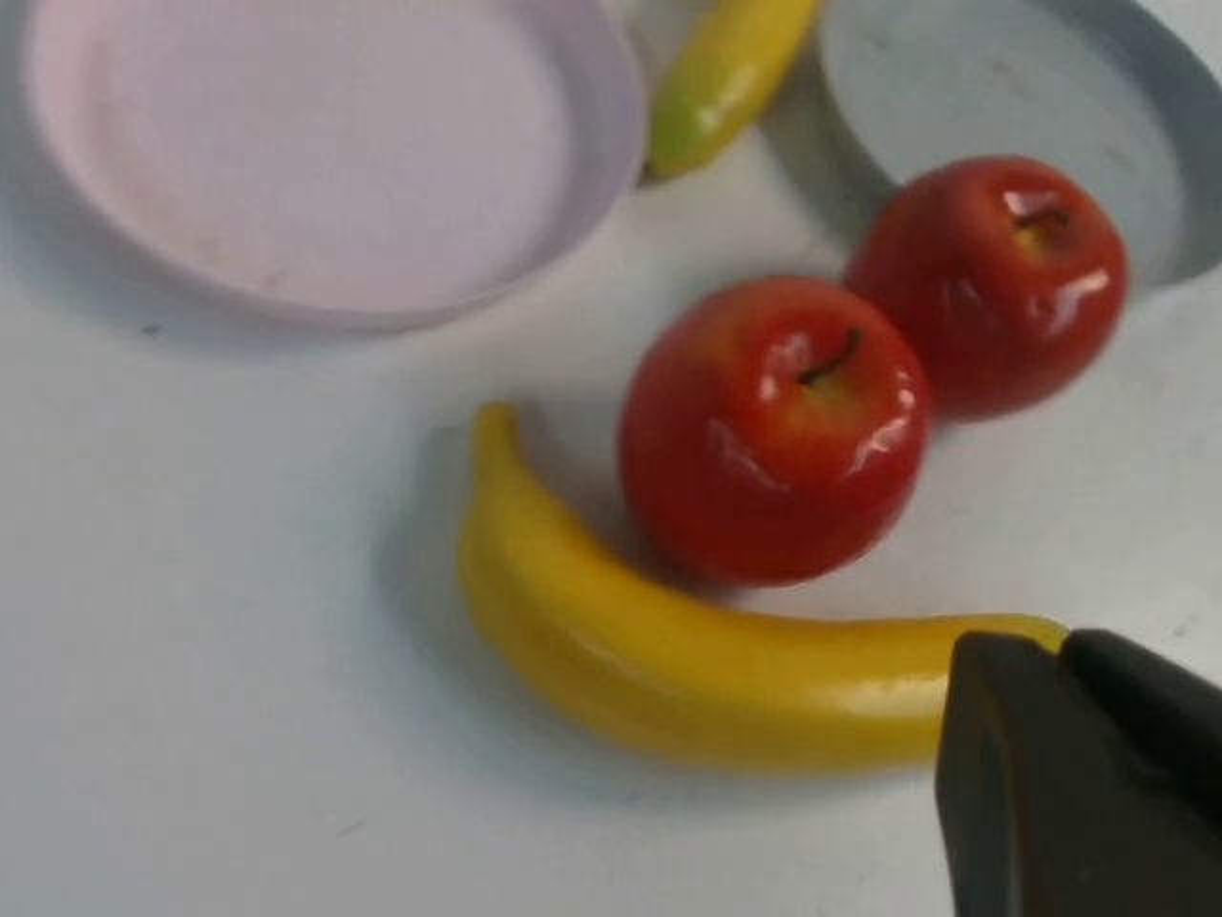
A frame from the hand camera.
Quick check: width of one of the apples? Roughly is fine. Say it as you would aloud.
seven centimetres
